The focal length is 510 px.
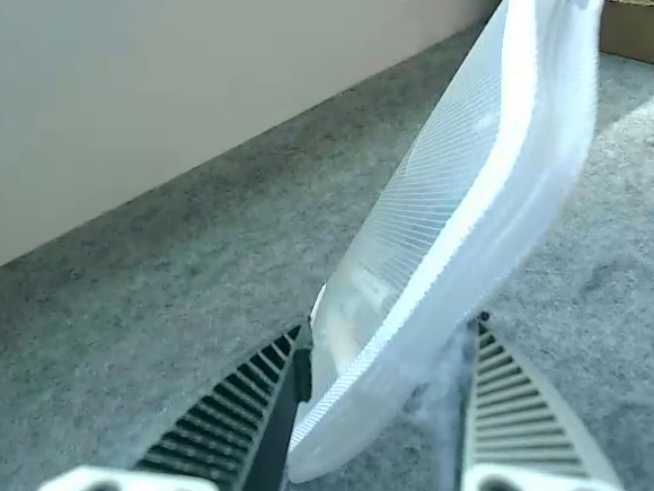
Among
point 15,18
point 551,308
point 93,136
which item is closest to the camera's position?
point 551,308

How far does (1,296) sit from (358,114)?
366 millimetres

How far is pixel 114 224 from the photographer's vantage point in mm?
471

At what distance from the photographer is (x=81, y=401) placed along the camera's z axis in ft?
1.058

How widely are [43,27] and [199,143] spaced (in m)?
0.158

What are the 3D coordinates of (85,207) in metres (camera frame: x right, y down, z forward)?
(-0.218, -0.034, 0.463)

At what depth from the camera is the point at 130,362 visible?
338 mm

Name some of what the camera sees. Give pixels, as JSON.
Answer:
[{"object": "pouch", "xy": [462, 199]}]

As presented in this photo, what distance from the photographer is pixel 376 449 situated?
0.845 ft

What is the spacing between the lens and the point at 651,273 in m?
0.304

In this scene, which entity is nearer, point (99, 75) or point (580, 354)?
point (580, 354)

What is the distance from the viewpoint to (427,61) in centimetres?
59.2

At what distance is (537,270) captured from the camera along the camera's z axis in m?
0.324

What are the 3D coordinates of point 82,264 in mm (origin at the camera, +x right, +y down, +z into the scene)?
(-206, 16, 433)

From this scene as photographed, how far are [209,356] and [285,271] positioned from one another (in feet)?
0.271

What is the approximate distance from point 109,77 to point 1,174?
115 millimetres

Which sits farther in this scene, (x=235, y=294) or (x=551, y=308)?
(x=235, y=294)

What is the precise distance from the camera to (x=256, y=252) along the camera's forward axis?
396mm
